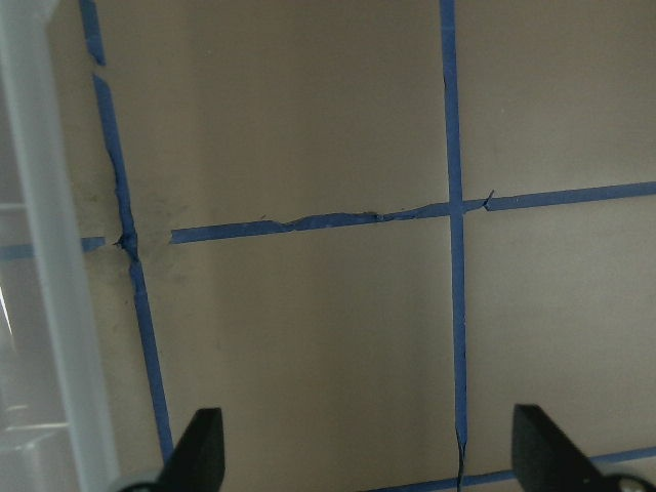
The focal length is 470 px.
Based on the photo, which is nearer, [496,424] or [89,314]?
[89,314]

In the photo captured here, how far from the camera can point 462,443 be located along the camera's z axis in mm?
398

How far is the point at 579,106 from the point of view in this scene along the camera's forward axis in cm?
34.5

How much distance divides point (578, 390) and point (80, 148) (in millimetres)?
429

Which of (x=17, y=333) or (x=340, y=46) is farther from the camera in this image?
(x=17, y=333)

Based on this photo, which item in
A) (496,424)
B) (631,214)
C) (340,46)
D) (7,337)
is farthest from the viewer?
(496,424)

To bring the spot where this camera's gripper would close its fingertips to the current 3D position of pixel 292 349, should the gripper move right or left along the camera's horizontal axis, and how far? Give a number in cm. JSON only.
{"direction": "left", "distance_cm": 4.3}

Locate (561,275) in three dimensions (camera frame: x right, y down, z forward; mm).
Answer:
(179, 26, 373)

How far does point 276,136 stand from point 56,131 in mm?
146

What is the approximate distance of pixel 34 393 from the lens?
35.5 centimetres

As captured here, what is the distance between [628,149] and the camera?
0.355 meters

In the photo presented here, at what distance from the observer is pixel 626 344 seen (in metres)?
0.392

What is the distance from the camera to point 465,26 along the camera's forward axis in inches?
12.82

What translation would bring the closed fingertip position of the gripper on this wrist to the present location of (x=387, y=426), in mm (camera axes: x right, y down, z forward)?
(33, 91, 228)

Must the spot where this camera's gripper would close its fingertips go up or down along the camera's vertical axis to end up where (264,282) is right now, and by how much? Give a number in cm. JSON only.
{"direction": "up", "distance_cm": 3.1}

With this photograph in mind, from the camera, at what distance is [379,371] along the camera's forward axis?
377 millimetres

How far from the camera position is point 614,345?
392 mm

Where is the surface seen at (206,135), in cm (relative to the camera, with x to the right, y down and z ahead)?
(-8.8, -7.4, 32.6)

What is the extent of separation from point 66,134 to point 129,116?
0.044 metres

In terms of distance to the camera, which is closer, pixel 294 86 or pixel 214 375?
pixel 294 86

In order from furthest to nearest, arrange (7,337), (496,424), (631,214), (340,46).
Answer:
(496,424) → (631,214) → (7,337) → (340,46)

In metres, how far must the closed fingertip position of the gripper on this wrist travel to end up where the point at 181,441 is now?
0.062

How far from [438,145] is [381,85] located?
2.30 inches

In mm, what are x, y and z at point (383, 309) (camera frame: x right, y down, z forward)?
(38, 51, 365)

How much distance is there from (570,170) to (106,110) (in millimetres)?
334

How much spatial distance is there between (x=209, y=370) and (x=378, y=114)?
0.752 feet

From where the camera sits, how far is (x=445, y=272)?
1.192 ft
